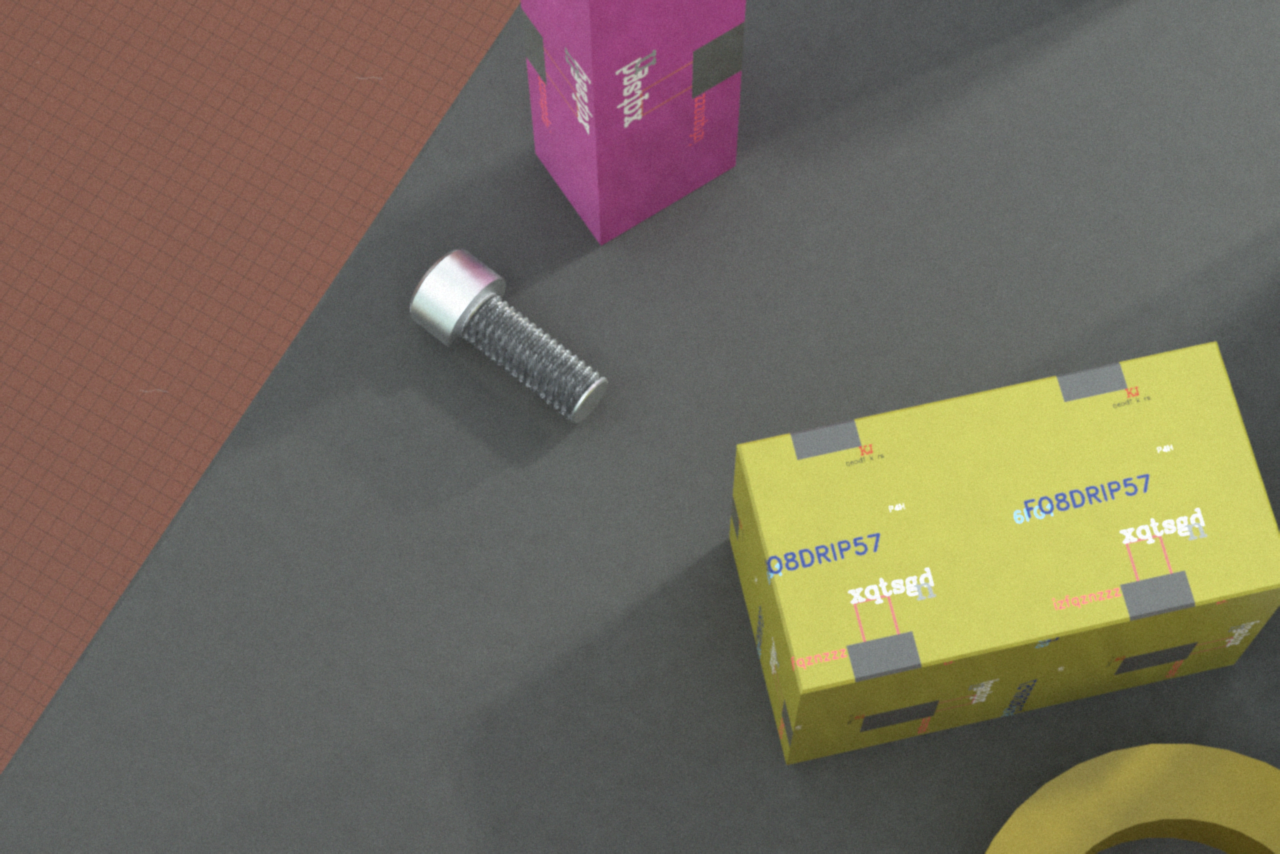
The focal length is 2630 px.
**Would you say pixel (63, 38) or pixel (830, 439) is farther from the camera?
(A) pixel (63, 38)
(B) pixel (830, 439)**
(A) pixel (63, 38)

**Estimate depth: pixel (611, 760).
(A) 0.711 m
(B) 1.062 m**
(A) 0.711 m

**Guess how far pixel (364, 225) is from the lens.
(A) 6.177 m
(B) 3.050 m
(C) 1.506 m**
(C) 1.506 m

**What distance separates the bolt located at (502, 333) from the camera?
(A) 0.735 m
(B) 2.752 m
(C) 5.326 m
(D) 1.422 m**
(A) 0.735 m

**I wonder if pixel (854, 302) is further away from the camera than pixel (810, 525).
(A) Yes
(B) No**
(A) Yes

**Camera distance of the box located at (1003, 551)?
(A) 0.315 m
(B) 0.651 m**
(B) 0.651 m

